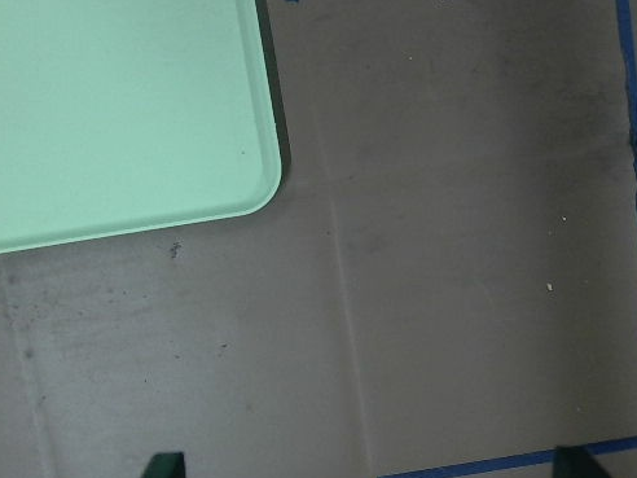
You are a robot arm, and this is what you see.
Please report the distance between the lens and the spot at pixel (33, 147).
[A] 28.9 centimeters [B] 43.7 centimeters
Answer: [B]
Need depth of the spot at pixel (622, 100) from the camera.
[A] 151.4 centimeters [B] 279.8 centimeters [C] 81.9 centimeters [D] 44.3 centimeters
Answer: [D]
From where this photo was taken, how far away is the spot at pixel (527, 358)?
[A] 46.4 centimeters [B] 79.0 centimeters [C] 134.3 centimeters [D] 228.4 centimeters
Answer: [A]
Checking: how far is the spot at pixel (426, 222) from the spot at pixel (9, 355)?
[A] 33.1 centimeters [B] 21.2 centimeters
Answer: [A]
